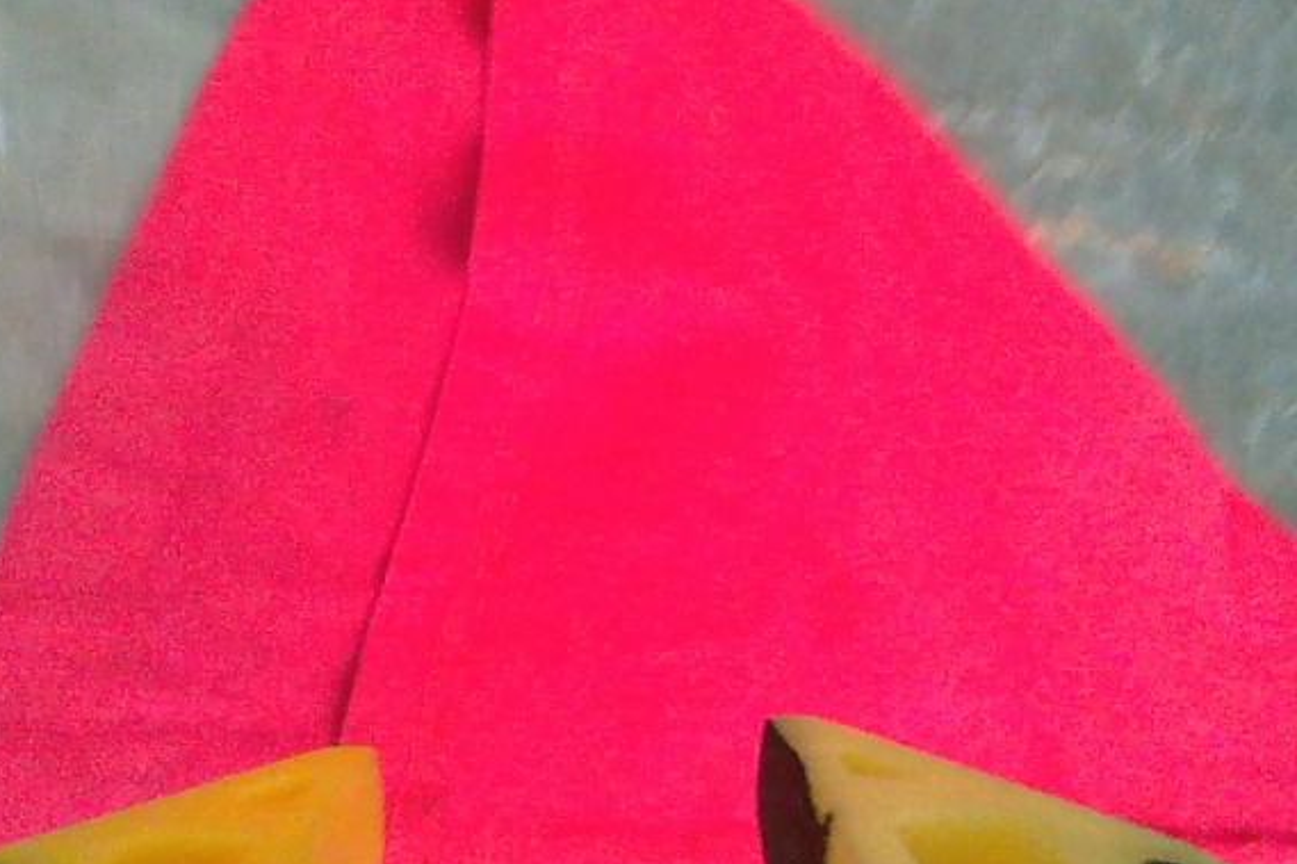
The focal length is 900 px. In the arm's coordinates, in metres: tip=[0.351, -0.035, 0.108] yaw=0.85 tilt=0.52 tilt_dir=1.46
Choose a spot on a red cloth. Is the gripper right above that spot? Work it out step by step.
Red cloth: at (705, 390)
Spot straight below the gripper: (369, 538)
Error right in the picture ≈ 0.077 m
Error up in the picture ≈ 0.025 m
Picture right, in the arm's axes = (cos(yaw), sin(yaw)) = (cos(0.85), sin(0.85)) = (0.660, 0.751)
Picture up, in the arm's axes = (-sin(yaw), cos(yaw)) = (-0.751, 0.660)
Move = error right · picture right + error up · picture up = 0.077 · (0.660, 0.751) + 0.025 · (-0.751, 0.660) = (0.032, 0.074) m
Goal = tip + move = (0.351, -0.035) + (0.032, 0.074) = (0.383, 0.039) m
Length of the move = √(0.032² + 0.074²) = 0.081 m
Lined up (within 0.02 m)? 0.081 ≥ 0.02, so no
